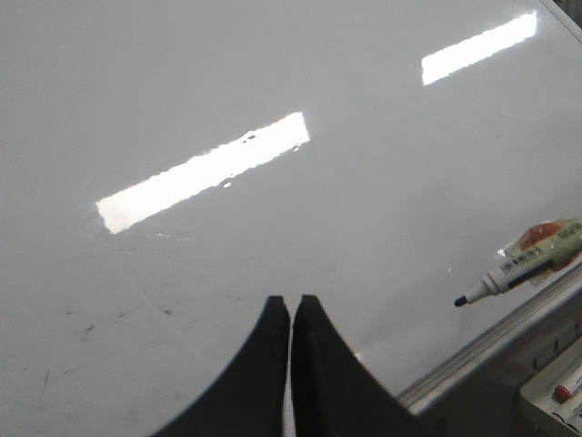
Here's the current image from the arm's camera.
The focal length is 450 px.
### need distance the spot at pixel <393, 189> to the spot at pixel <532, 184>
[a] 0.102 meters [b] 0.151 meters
b

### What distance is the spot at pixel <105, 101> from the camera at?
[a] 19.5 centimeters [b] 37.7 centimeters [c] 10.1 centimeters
b

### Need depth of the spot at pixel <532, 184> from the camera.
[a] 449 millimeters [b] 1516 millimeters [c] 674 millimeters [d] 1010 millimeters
a

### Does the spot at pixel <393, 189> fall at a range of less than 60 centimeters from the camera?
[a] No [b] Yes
b

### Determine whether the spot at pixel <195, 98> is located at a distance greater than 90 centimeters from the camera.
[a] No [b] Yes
a

